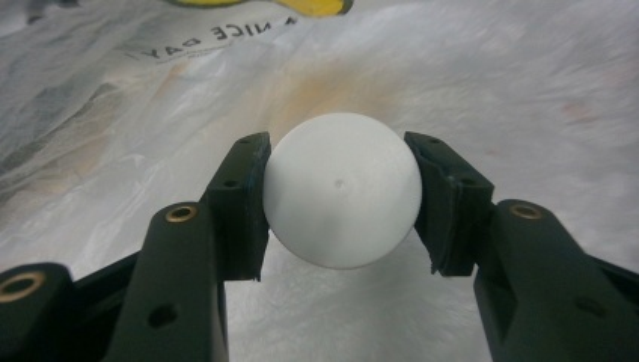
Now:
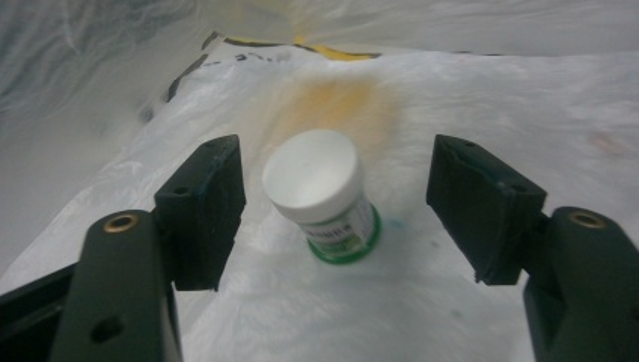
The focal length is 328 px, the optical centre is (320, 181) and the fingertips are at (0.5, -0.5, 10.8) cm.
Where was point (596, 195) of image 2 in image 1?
[573, 160]
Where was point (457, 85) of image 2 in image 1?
[441, 67]
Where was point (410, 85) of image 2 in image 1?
[397, 71]
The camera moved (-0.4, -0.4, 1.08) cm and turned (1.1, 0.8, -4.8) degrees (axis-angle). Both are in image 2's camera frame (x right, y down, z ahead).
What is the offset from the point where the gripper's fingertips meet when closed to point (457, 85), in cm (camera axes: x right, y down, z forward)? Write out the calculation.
Same point in image 1: (441, 67)
Lens distortion: small
With the camera's turn undone = (441, 67) rotated by (-1.1, -0.8, 4.8) degrees = (444, 85)
Disparity in x = 444 - 457 = -13 px
Pixels from centre = 444 - 320 = 124 px
Depth = (focal length * move right - pixels from centre * move ahead) / disparity = (328 * (-0.4) - 124 * 1.08) / (-13) = (-131.2 - 133.92) / (-13) = -265.12 / (-13) = 20.4 cm
Right of the camera = (x - centre x) * depth / focal length = (457 - 320) * 20.4 / 328 = 8.5 cm
Down from the camera = (y - centre y) * depth / focal length = (85 - 181) * 20.4 / 328 = -6.0 cm
From the fingertips = (right, down, depth) - fingertips = (8.5, -6.0, 20.4) - (0.5, -0.5, 10.8) = (8.0, -5.5, 9.6) cm
Is that point where the fingertips would close? no
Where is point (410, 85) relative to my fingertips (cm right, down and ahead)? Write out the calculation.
Same point in image 1: (397, 71)
Lens distortion: small
With the camera's turn undone = (397, 71) rotated by (-1.1, -0.8, 4.8) degrees = (400, 85)
Disparity in x = 400 - 410 = -10 px
Pixels from centre = 400 - 320 = 80 px
Depth = (focal length * move right - pixels from centre * move ahead) / disparity = (328 * (-0.4) - 80 * 1.08) / (-10) = (-131.2 - 86.4) / (-10) = -217.6 / (-10) = 21.8 cm
Right of the camera = (x - centre x) * depth / focal length = (410 - 320) * 21.8 / 328 = 6.0 cm
Down from the camera = (y - centre y) * depth / focal length = (85 - 181) * 21.8 / 328 = -6.4 cm
From the fingertips = (right, down, depth) - fingertips = (6.0, -6.4, 21.8) - (0.5, -0.5, 10.8) = (5.5, -5.9, 11.0) cm
Is that point where the fingertips would close? no
